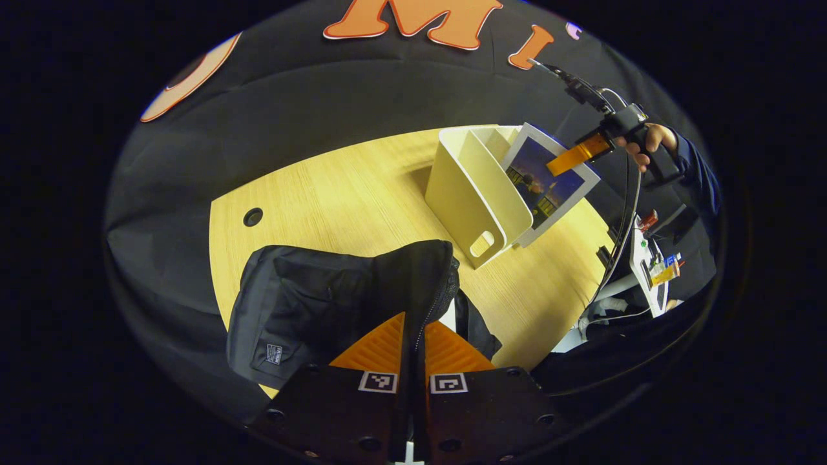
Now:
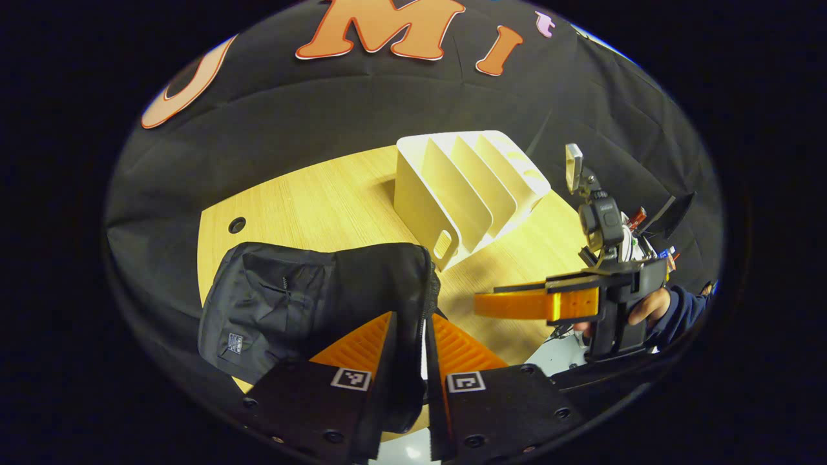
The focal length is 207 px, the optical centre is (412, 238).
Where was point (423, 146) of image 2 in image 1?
[462, 139]
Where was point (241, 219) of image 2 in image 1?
[258, 211]
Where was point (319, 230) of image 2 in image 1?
[347, 224]
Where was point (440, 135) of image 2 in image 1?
[479, 128]
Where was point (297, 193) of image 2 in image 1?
[319, 181]
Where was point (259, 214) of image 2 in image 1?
[277, 205]
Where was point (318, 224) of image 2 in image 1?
[346, 216]
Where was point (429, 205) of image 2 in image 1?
[473, 204]
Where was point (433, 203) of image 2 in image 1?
[478, 203]
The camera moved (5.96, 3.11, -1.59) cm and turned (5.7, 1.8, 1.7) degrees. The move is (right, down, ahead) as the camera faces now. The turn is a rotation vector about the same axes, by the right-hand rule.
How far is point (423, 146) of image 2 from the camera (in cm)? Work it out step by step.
In image 1: (462, 139)
Lens distortion: too large to triangulate
Depth by eye ≈ 40.3 cm
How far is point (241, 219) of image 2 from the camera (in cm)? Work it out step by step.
In image 1: (258, 211)
Lens distortion: too large to triangulate
Depth by eye ≈ 42.0 cm
